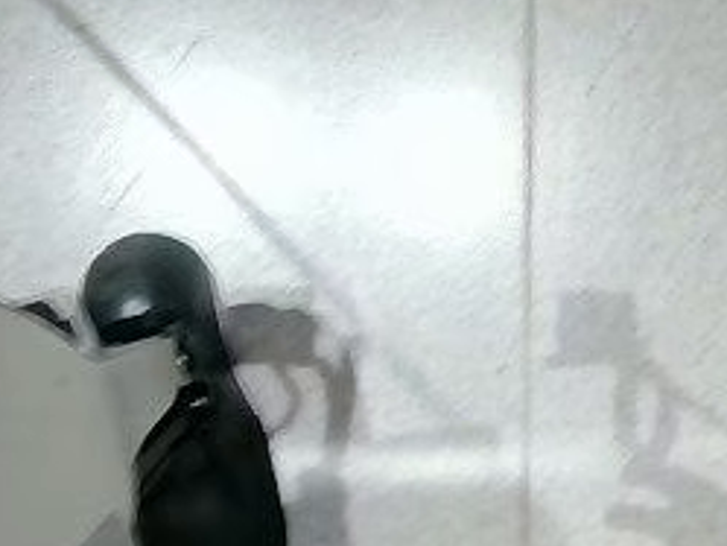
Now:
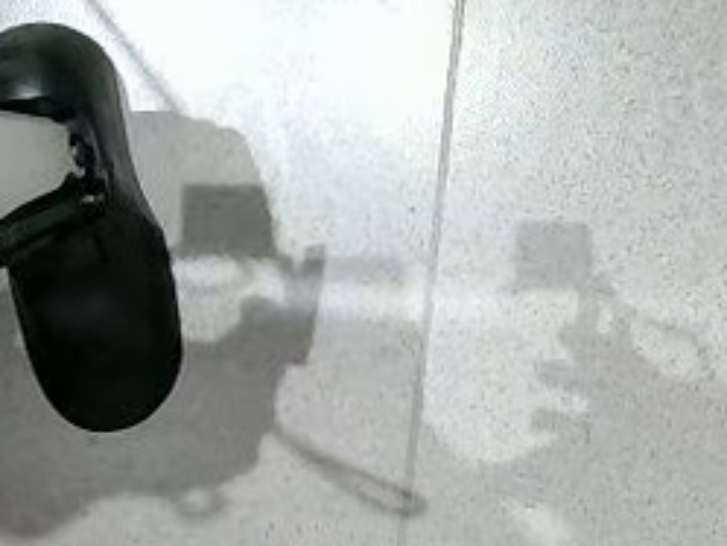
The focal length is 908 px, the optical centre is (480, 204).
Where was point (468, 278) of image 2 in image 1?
[562, 434]
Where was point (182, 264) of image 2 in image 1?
[287, 448]
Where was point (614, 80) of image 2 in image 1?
[686, 218]
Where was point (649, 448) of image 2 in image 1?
out of view
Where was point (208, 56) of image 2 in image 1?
[295, 243]
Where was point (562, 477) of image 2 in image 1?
out of view
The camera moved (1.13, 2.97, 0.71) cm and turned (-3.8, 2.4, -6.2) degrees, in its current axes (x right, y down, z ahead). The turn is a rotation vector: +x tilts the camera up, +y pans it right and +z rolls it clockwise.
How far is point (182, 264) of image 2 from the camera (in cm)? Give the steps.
In image 1: (287, 448)
Lens distortion: small
Without the rotation = (287, 448) rotated by (3.8, -2.4, 6.2) degrees = (228, 363)
Disparity in y = 363 − 264 = 99 px
Pixels from centre = 363 − 204 = 159 px
Depth = (focal length × move down − pixels from centre × move ahead) ÷ disparity = (908 × 2.97 − 159 × 0.71) ÷ 99 = (2696.76 − 112.89) ÷ 99 = 2583.87 ÷ 99 = 26.1 cm
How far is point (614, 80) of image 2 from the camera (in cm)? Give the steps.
In image 1: (686, 218)
Lens distortion: small
Without the rotation = (686, 218) rotated by (3.8, -2.4, 6.2) degrees = (647, 178)
Disparity in y = 178 − 80 = 98 px
Pixels from centre = 178 − 204 = -26 px
Depth = (focal length × move down − pixels from centre × move ahead) ÷ disparity = (908 × 2.97 − (-26) × 0.71) ÷ 98 = (2696.76 − (-18.46)) ÷ 98 = 2715.22 ÷ 98 = 27.7 cm
